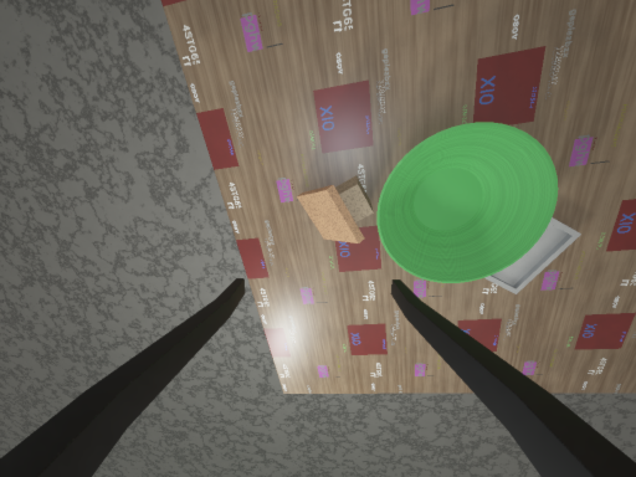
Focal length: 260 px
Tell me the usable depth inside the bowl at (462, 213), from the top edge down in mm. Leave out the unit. 57
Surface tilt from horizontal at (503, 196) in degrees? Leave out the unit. 43
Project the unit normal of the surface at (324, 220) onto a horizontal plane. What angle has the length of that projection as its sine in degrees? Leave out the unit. 52
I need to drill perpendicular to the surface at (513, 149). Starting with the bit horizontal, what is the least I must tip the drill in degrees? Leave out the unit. 44
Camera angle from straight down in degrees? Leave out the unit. 26
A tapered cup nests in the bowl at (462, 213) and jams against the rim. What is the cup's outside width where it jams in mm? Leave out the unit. 212
